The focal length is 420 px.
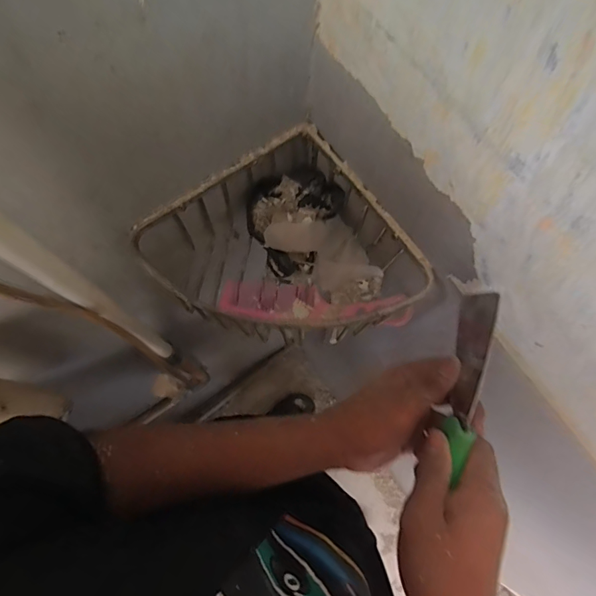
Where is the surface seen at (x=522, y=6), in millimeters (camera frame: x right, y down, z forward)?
(95, -123, 179)

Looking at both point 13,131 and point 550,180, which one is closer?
point 550,180

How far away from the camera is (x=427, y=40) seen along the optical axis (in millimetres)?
231

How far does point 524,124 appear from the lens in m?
0.210

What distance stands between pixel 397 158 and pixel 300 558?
31.7 centimetres

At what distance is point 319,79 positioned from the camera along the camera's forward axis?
0.361m

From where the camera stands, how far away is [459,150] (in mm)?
258

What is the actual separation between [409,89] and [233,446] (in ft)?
0.990

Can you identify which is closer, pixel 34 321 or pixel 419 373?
pixel 419 373

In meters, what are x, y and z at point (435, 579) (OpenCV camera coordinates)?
(0.087, 0.177, 0.267)

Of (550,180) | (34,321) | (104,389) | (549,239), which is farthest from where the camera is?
(104,389)

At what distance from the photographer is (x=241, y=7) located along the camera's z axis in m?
0.264

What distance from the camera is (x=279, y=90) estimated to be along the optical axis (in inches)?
13.90

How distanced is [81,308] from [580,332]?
363 mm

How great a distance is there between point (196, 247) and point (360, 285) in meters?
0.179

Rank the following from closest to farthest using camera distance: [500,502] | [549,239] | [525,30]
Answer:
[525,30] → [549,239] → [500,502]

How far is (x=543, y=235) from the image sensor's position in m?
0.240

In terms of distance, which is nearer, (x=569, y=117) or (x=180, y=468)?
(x=569, y=117)

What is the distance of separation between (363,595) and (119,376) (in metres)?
0.461

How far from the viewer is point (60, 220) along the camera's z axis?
32.0 centimetres

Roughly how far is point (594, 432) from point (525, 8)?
27.7 cm

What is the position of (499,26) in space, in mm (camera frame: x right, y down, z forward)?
(91, -123, 192)

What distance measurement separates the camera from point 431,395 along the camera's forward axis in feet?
1.095
